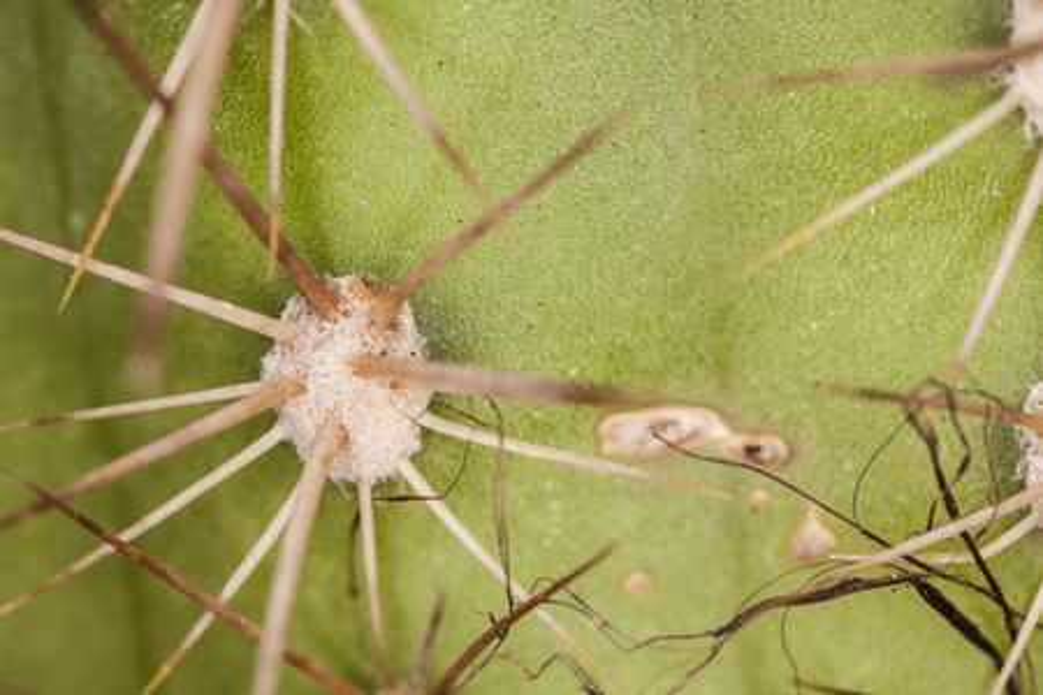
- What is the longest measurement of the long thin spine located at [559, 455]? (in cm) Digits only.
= 1.3
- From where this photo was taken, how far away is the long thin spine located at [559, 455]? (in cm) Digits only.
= 6.7
